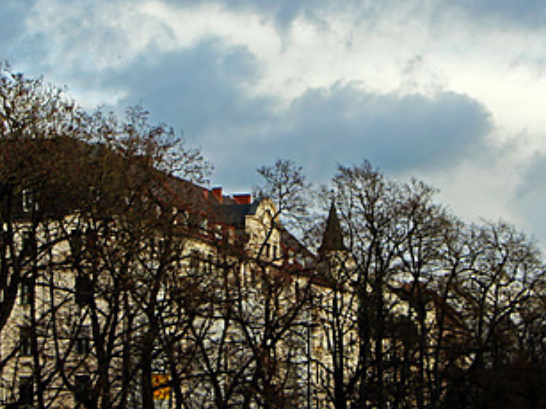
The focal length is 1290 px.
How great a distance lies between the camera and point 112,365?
119 feet

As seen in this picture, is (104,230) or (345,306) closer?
(104,230)

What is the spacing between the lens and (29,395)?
3307 cm

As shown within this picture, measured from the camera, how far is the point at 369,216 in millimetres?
50600

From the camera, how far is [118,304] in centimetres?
3413

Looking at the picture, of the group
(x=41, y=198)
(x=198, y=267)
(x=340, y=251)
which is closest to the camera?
(x=41, y=198)

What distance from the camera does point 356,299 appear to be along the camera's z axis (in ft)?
164

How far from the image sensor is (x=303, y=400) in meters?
44.2

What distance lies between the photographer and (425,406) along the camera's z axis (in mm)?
51407

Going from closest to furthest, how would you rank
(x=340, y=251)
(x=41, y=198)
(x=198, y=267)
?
(x=41, y=198) → (x=198, y=267) → (x=340, y=251)

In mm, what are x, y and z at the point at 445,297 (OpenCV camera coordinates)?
(6910, 3774, 53180)

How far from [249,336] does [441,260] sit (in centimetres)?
1315

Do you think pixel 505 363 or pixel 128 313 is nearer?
pixel 128 313

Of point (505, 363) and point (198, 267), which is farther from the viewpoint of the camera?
point (505, 363)

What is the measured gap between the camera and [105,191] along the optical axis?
32745 mm

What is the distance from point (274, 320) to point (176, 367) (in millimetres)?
5978

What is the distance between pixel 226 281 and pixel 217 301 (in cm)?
248

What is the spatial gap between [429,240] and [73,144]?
22.6 metres

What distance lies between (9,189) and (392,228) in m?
22.1

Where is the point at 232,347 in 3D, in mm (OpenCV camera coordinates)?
(-1282, 4490, 40615)

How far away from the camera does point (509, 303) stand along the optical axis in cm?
5482

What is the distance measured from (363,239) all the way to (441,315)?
5.73 meters

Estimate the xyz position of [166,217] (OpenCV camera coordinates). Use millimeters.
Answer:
(-2901, 363, 35170)
